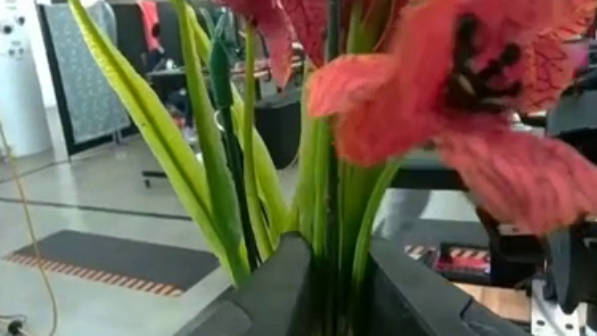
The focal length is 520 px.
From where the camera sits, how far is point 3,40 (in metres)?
5.093

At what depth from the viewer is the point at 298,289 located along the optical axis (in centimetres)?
7.9

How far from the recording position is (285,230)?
0.113 metres

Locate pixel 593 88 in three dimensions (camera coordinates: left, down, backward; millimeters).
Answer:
(-198, -54, -349)

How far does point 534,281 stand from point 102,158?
5071mm

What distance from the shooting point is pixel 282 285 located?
0.080 m

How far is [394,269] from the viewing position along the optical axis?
86mm

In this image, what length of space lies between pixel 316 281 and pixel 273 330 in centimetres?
3.1

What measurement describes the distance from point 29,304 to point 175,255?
0.789m

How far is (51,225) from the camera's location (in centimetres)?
358.3

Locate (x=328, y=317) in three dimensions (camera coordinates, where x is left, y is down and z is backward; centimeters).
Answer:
(-0.6, 2.9, -9.9)

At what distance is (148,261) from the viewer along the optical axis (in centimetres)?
291.1

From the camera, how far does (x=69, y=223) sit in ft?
11.767

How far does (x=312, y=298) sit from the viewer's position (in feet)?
0.303

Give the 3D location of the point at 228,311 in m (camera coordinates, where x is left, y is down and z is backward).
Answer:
(0.010, 0.020, -0.071)
